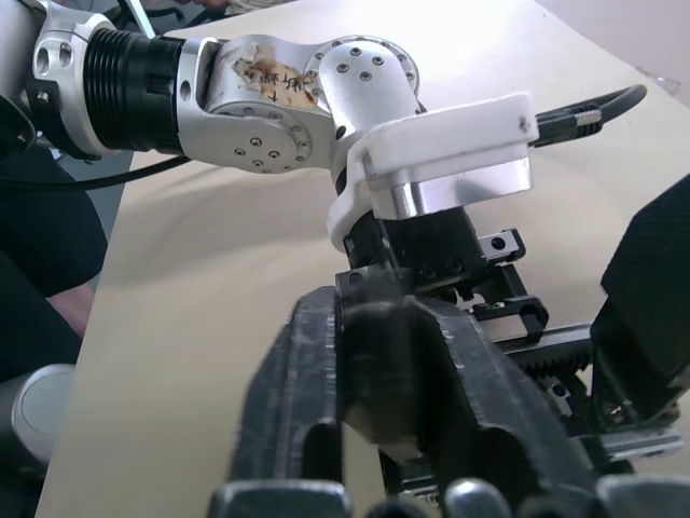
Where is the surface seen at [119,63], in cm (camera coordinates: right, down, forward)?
(-10.7, -9.0, 19.3)

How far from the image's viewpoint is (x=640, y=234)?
0.285 ft

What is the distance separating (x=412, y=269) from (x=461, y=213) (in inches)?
1.09

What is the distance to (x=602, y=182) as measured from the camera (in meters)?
0.239

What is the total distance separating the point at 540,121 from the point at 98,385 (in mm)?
220

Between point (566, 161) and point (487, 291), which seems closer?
point (487, 291)

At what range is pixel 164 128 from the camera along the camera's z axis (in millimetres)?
207

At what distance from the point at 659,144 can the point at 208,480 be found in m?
0.303

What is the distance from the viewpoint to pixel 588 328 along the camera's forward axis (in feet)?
0.412

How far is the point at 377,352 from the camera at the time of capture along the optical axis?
0.249ft

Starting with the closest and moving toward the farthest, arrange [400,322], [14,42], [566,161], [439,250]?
1. [400,322]
2. [439,250]
3. [14,42]
4. [566,161]

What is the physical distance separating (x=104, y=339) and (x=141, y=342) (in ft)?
0.076

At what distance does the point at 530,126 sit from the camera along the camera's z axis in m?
0.103

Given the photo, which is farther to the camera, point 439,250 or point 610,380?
point 439,250

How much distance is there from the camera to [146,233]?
0.275 m

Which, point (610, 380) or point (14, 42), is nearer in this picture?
point (610, 380)

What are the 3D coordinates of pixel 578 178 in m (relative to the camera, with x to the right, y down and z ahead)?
(0.134, -0.045, 0.245)

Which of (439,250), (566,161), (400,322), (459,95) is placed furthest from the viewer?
(459,95)

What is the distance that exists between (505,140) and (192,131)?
15.8 cm

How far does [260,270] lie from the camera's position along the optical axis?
23.8cm

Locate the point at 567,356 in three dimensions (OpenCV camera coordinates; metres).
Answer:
(0.064, 0.030, 0.123)

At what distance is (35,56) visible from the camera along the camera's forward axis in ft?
0.622

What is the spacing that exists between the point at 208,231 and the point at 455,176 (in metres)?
0.199
